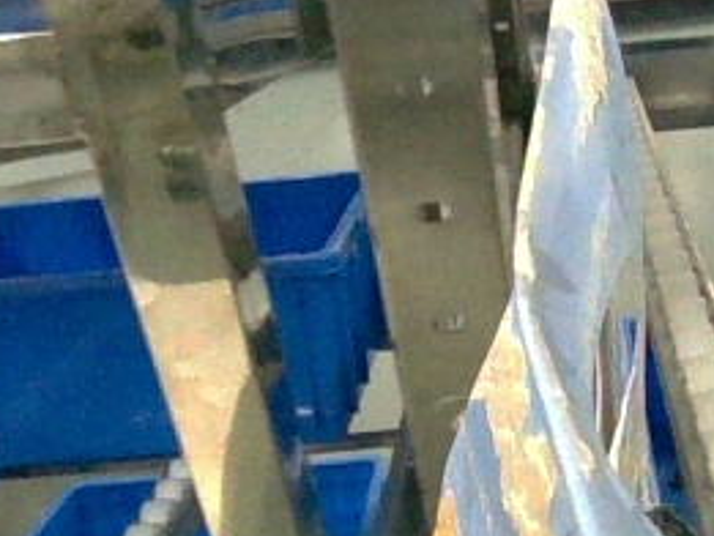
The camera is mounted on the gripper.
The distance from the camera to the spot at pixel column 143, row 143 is 38.0 centimeters.
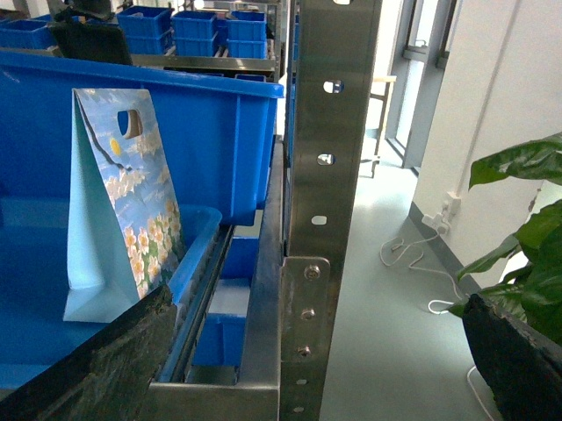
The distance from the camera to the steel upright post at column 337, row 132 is 23.5 centimeters.
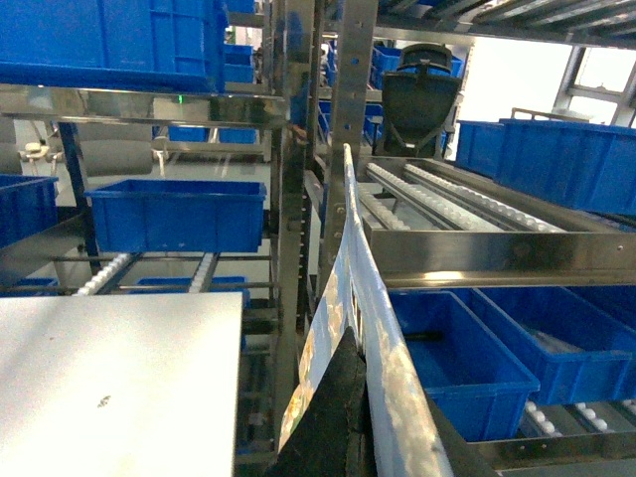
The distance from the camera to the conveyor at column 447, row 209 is 87.2 centimeters.
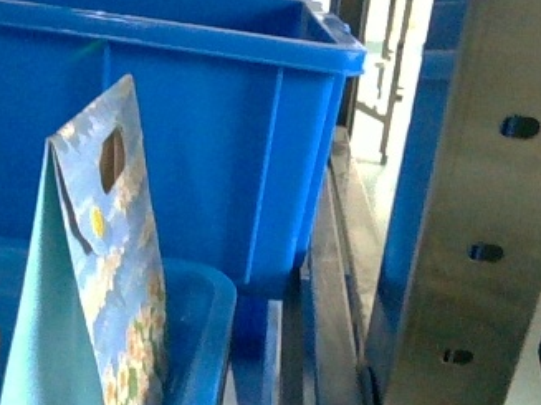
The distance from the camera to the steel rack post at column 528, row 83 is 21.7 centimeters.
